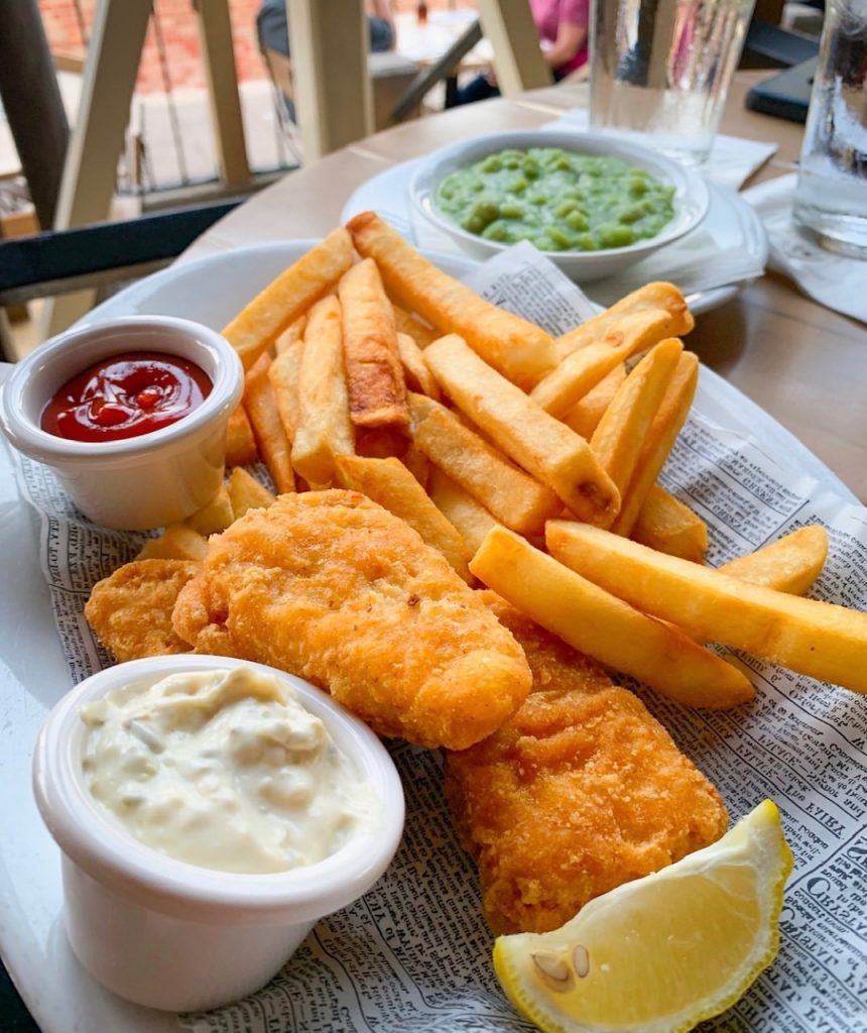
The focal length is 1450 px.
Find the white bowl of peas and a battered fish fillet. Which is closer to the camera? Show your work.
White bowl of peas: at (561, 199), depth ≈ 49.9 cm
Battered fish fillet: at (357, 617), depth ≈ 33.3 cm
Comparison: 33.3 < 49.9
Answer: battered fish fillet
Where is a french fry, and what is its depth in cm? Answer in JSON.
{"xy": [606, 625], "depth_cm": 34.9}
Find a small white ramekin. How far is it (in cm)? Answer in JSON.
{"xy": [188, 902], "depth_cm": 28.4}
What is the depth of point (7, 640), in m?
0.365
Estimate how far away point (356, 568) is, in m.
0.345
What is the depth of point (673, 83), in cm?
55.9
